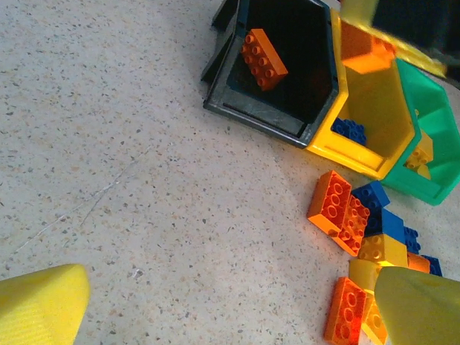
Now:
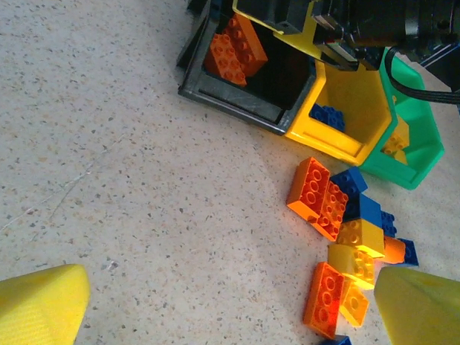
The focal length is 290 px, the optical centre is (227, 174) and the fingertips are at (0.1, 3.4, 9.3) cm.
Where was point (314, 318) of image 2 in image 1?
[336, 335]
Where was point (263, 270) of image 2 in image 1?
[284, 283]
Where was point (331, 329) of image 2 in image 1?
out of view
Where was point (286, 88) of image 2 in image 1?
[308, 102]
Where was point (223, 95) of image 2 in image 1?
[246, 109]
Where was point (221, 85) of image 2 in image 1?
[244, 99]
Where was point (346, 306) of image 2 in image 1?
[368, 324]
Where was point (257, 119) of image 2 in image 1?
[279, 132]
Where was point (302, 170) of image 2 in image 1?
[323, 183]
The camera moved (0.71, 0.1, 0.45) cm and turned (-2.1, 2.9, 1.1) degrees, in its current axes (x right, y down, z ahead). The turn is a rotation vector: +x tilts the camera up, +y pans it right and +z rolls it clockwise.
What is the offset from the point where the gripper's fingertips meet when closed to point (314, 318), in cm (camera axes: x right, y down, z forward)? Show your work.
Match in image 1: (336, 335)
Lens distortion: small
Corrected for the turn = (336, 335) rotated by (2.1, -2.9, -1.1) degrees = (321, 317)
Disparity in x = 321 - 314 = 7 px, too small to triangulate
Depth by eye ≈ 26.8 cm
Right of the camera ≈ 8.2 cm
Down from the camera ≈ 13.5 cm
From the fingertips = (right, down, depth) - fingertips = (8.2, 13.5, 26.8) - (0.1, 3.4, 9.3) = (8.1, 10.1, 17.5) cm
If I closed now, would that point be between the fingertips? no
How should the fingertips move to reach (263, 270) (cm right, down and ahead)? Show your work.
Match in image 1: (284, 283)
Lens distortion: small
Corrected for the turn = (284, 283) rotated by (2.1, -2.9, -1.1) degrees = (270, 269)
Disparity in x = 270 - 263 = 7 px, too small to triangulate
Depth by eye ≈ 26.8 cm
Right of the camera = (x - centre x) × depth / focal length = (263 - 227) × 26.8 / 290 = 3.3 cm
Down from the camera = (y - centre y) × depth / focal length = (270 - 174) × 26.8 / 290 = 8.9 cm
From the fingertips = (right, down, depth) - fingertips = (3.3, 8.9, 26.8) - (0.1, 3.4, 9.3) = (3.2, 5.5, 17.5) cm
If I closed now, would that point be between the fingertips? no
